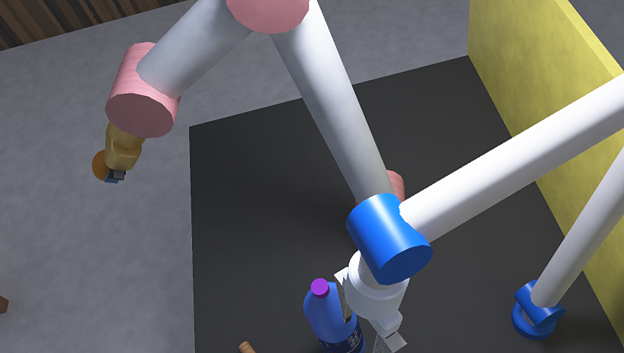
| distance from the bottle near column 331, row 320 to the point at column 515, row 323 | 409 millimeters |
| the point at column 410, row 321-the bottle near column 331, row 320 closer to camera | the bottle near column 331, row 320 |
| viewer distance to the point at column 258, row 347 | 1164 millimeters |
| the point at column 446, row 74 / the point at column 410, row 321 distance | 752 millimeters |
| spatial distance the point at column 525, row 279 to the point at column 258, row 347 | 601 millimeters |
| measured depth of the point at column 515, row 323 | 1064 millimeters |
